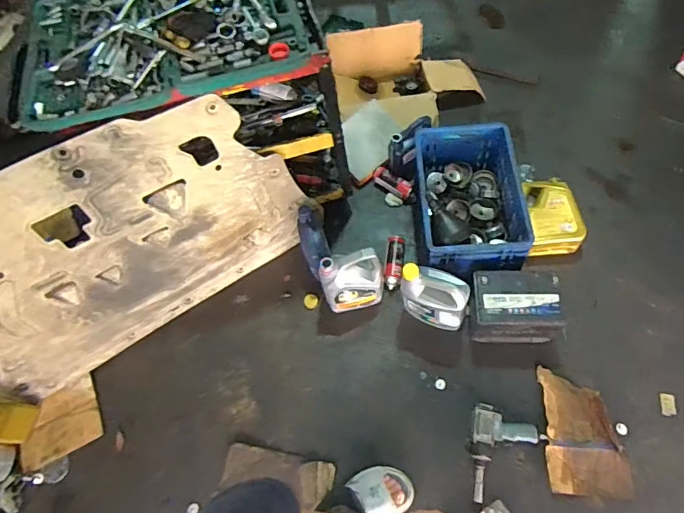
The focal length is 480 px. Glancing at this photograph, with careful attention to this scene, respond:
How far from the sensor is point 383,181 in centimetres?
182.7

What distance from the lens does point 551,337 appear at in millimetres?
1540

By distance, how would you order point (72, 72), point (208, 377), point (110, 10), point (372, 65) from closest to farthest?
point (72, 72), point (110, 10), point (208, 377), point (372, 65)

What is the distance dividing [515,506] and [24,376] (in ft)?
4.86

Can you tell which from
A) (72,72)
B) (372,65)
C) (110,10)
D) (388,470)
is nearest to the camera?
(72,72)

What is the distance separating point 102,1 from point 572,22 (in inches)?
84.03

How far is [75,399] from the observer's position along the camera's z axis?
1.61m

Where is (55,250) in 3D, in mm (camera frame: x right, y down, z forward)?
(-715, -21, 1261)

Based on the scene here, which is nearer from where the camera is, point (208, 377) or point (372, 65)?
point (208, 377)

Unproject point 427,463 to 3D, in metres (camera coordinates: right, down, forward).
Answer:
(0.256, 0.596, 1.418)

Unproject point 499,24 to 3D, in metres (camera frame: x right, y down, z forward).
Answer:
(0.812, -1.190, 2.288)

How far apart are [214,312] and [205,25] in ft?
3.08

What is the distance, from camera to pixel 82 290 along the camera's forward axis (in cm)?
137.6

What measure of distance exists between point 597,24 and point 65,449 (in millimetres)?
2845

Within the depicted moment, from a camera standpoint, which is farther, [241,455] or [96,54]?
[241,455]

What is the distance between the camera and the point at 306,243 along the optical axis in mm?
1550

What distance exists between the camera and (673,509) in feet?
4.24

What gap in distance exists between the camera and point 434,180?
1.73 metres

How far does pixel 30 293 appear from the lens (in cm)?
131.8

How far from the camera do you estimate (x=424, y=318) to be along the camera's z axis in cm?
151.5

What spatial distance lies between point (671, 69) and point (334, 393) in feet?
6.99

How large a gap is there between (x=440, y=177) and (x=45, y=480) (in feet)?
5.20

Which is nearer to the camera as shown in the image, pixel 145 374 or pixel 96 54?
pixel 96 54
